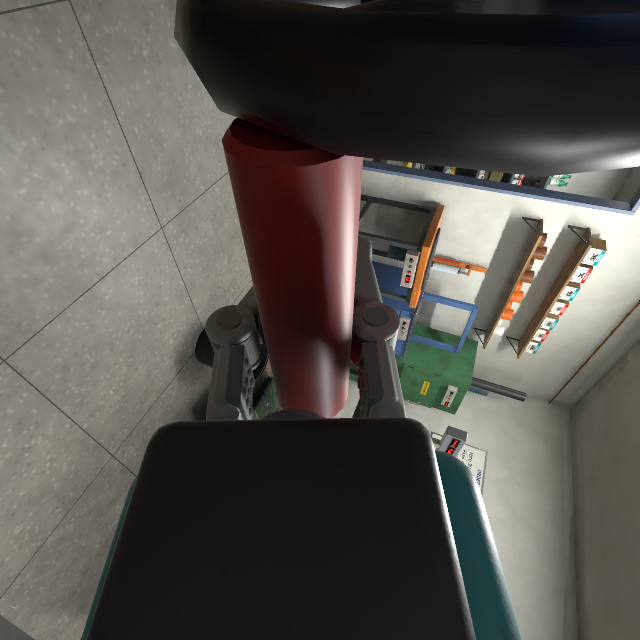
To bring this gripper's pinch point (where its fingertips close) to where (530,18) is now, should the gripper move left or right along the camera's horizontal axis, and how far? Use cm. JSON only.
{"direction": "right", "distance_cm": 2.4}

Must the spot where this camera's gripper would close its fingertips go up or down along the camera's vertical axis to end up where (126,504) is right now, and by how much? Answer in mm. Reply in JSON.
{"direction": "down", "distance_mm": 43}

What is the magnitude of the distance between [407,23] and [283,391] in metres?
0.08

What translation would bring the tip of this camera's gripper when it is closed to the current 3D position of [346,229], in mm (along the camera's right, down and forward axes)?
(7, -1, -58)

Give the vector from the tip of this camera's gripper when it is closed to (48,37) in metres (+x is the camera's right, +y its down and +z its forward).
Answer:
(-0.591, -0.603, 0.685)

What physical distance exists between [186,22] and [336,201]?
39 mm

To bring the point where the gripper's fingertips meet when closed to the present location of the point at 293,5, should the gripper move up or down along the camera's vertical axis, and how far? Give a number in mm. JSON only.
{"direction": "up", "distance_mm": 25}

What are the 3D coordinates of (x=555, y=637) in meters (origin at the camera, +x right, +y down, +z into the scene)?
(1.880, 2.534, 2.938)

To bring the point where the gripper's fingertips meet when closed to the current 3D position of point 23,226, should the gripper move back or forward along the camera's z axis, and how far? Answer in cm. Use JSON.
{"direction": "forward", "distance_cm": 74.3}

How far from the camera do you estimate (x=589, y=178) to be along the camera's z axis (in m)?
4.74

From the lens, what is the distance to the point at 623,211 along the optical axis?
2638 millimetres

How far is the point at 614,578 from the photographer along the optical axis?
8.907ft

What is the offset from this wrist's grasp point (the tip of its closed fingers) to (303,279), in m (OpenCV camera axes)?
(0.000, 0.007, -0.054)

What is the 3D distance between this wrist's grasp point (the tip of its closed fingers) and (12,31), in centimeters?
104.7

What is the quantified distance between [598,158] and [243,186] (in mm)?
45

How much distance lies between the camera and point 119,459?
1.39m

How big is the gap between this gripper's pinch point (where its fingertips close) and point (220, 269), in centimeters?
163.1

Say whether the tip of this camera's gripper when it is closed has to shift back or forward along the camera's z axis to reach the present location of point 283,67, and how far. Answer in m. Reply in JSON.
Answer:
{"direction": "back", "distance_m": 0.075}

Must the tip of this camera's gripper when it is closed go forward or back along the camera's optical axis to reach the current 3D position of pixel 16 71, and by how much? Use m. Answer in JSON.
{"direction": "forward", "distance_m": 0.649}

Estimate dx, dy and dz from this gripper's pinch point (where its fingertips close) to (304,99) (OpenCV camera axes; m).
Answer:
(0.001, -0.012, -0.076)
